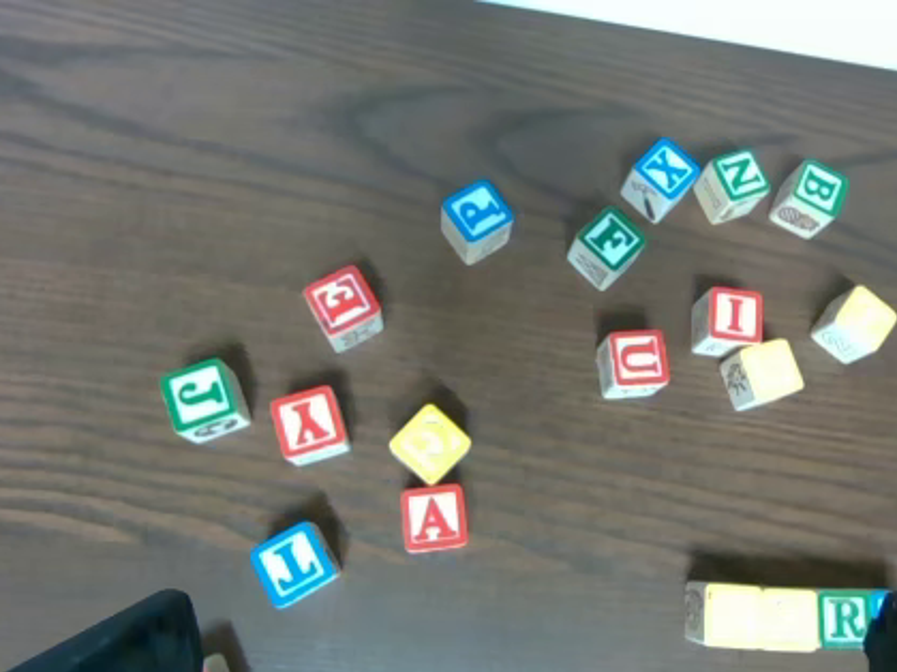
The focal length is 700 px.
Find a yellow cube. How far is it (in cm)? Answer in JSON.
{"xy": [431, 441], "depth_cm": 34.5}
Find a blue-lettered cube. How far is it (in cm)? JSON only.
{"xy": [474, 223], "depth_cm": 37.5}
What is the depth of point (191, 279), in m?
0.378
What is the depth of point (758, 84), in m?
0.460
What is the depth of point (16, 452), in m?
0.345
